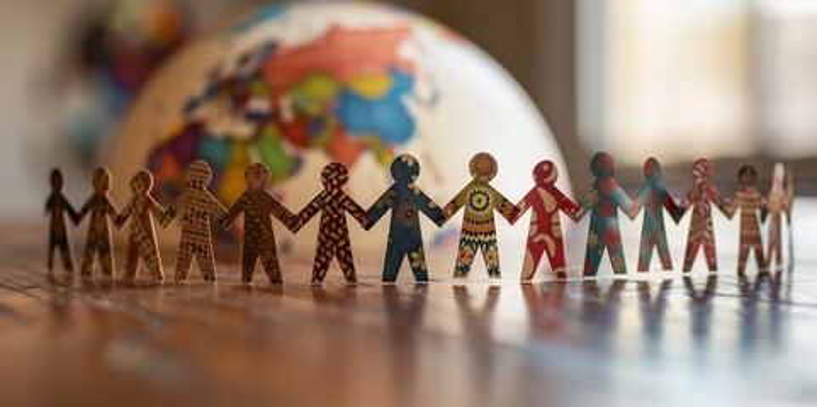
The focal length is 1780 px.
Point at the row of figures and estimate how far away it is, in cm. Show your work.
Location: (408, 219)
Endpoints: (51, 224), (790, 214)
Span in pixels = √((790 - 51)² + (224 - 214)²) = 739 px
Physical span ≈ 39.0 cm
Distance from the camera = focal length × physical span / span in pixels = 1780 × 39.0 / 739 = 93.9 cm
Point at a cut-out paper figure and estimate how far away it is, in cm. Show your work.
Location: (405, 219)
Endpoints: (396, 278), (405, 155)
Span in pixels = √((405 - 396)² + (278 - 155)²) = 123 px
Physical span ≈ 6.5 cm
Distance from the camera = focal length × physical span / span in pixels = 1780 × 6.5 / 123 = 94.1 cm
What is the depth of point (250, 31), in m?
1.382
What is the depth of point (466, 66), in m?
1.363
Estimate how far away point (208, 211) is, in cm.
93.0
